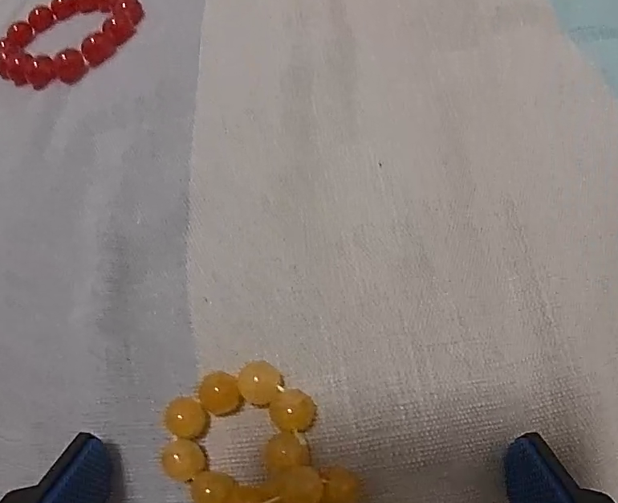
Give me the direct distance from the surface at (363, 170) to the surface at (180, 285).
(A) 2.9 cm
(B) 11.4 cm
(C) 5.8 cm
(C) 5.8 cm

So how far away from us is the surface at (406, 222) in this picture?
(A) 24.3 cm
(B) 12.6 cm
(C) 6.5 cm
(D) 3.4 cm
(B) 12.6 cm

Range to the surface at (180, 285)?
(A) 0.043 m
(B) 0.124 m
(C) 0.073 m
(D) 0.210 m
(B) 0.124 m

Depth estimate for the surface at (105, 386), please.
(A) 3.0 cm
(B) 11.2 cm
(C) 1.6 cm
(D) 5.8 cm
(B) 11.2 cm

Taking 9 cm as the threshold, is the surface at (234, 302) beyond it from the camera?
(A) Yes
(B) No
(A) Yes

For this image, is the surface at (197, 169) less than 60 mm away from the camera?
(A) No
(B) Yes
(A) No

